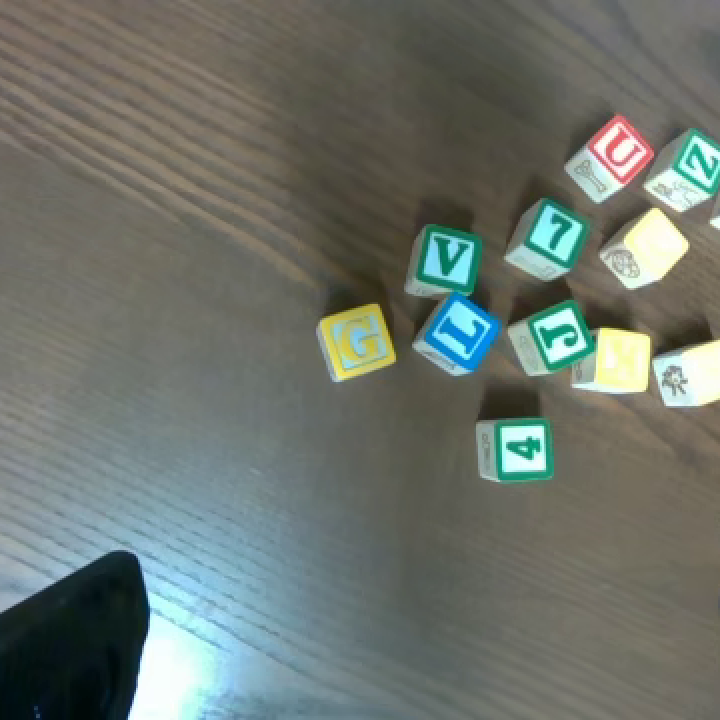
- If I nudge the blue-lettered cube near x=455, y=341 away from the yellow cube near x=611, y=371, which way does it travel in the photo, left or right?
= left
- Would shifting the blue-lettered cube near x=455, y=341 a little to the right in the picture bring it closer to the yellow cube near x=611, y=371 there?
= yes
